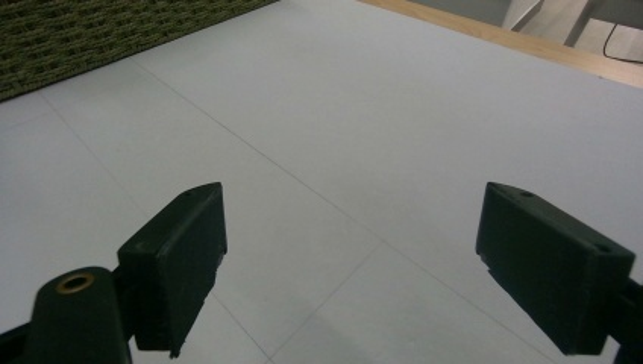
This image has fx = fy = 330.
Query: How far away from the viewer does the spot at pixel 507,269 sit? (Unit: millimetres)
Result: roughly 88 mm
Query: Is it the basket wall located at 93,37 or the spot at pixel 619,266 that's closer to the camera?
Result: the spot at pixel 619,266
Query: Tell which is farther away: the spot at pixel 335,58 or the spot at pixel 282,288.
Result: the spot at pixel 335,58
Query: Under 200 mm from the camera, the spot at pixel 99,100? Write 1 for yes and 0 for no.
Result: 0
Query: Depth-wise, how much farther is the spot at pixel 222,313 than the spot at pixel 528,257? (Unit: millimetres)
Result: roughly 101 mm
